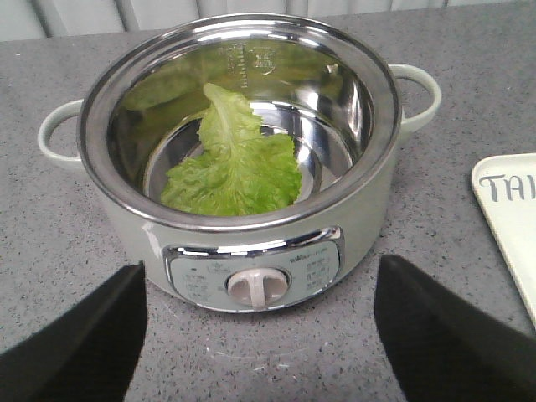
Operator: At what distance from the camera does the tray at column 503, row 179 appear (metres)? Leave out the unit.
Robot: 0.404
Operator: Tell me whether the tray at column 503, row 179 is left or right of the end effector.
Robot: right
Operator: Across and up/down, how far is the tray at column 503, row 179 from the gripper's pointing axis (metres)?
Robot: right 0.243, down 0.073
